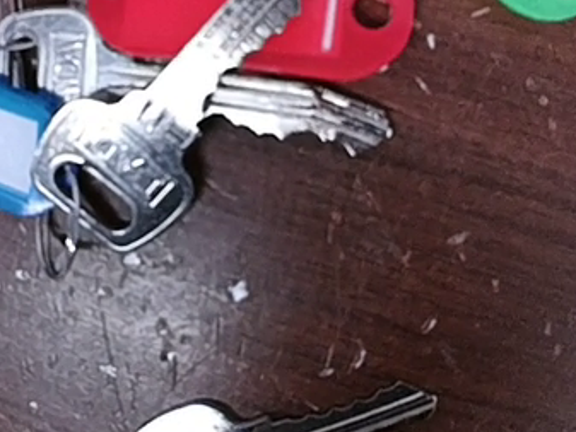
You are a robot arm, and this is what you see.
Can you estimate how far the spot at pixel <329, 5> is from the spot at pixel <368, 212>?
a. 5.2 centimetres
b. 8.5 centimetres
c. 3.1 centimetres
c.
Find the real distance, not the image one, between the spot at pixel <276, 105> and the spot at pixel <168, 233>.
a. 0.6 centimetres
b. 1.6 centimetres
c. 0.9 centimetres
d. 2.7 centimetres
d.
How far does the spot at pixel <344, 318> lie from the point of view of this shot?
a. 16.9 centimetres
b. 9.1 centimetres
b.
